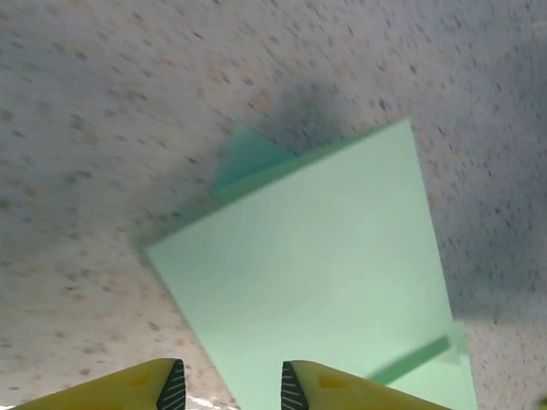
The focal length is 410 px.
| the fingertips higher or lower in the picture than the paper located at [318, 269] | lower |
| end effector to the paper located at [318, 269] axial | 0.055 m |
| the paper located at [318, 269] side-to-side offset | right by 0.029 m |
